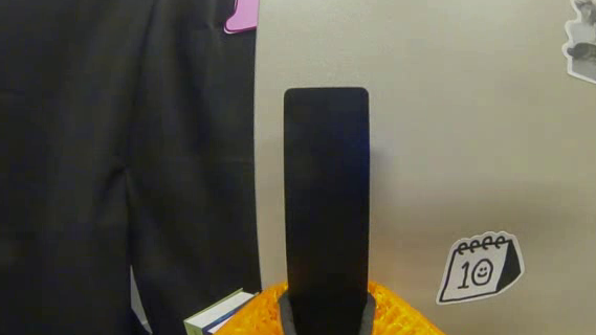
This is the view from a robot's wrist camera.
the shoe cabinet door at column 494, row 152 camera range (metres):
0.145
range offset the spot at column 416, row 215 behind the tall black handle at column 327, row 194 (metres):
0.026
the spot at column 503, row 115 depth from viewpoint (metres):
0.143
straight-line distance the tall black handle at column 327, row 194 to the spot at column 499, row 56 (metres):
0.116
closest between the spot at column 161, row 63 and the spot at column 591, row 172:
spot at column 591, row 172
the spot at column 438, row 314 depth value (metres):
0.155
